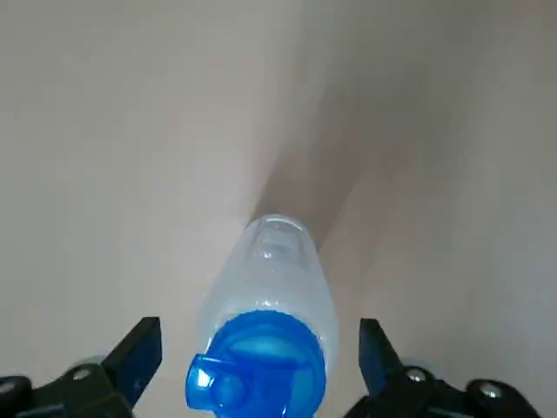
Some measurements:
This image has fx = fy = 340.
[request] What distance separates the point at (422, 313) from the camera? No need to be exact.
[reply] 412 mm
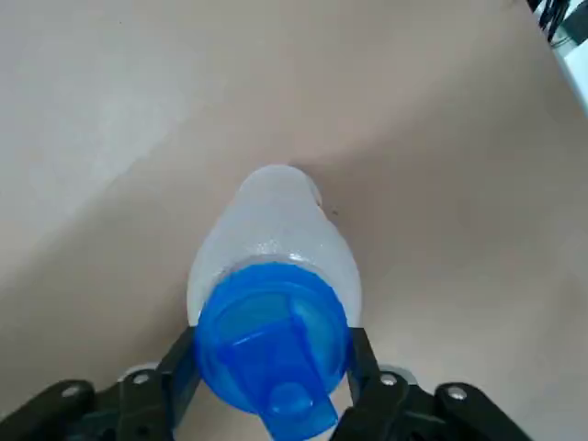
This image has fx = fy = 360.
[request] What distance separates the point at (289, 160) from the camera? No need to be exact.
[reply] 400 mm
